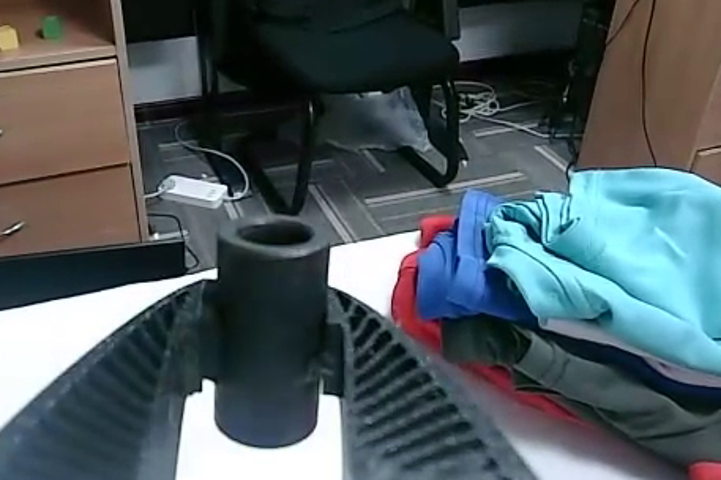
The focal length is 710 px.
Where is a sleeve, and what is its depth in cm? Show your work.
Pixel: (270, 278)
Edges: (268, 447), (274, 215)
Apparent size = sqrt((274 - 268)^2 + (447 - 215)^2) = 232 px
True size ≈ 4.2 cm
Distance from the camera = focal length * true size / apparent size = 710 * 4.2 / 232 = 12.9 cm
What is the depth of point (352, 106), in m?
2.366
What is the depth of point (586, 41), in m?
2.195
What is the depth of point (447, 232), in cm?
49.8
